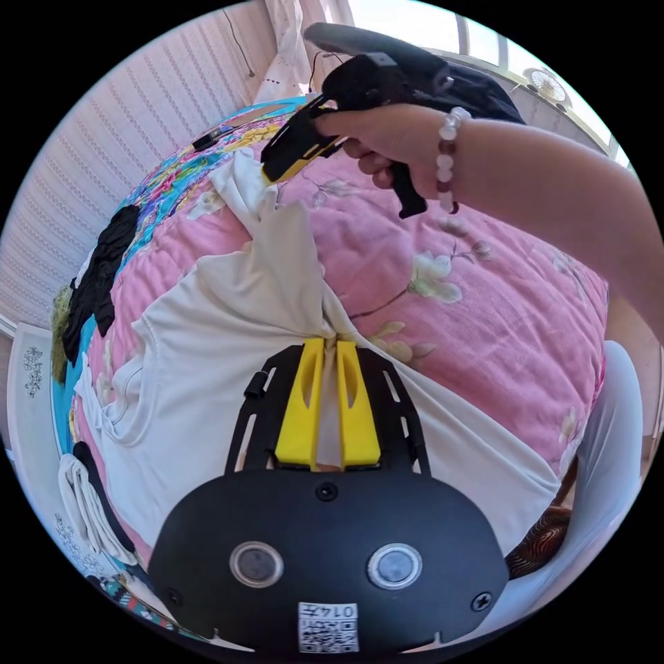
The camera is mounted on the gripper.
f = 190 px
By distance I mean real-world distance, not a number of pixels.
distance from the point at 180,436 to the point at 431,247 is roughly 0.35 meters
The distance from the camera to the point at 180,436 is 0.17 meters.
Out of the point at 462,402 and the point at 348,286, the one further from the camera is the point at 348,286.
Going straight from the point at 403,324 to the point at 426,290 covers 0.04 meters.
Looking at the point at 413,245 and the point at 403,324, what sits nearer the lens is the point at 403,324.
From where the picture was taken, the point at 431,247 is about 0.18 meters away.
Between the point at 348,286 and the point at 462,402, the distance is 0.15 meters.
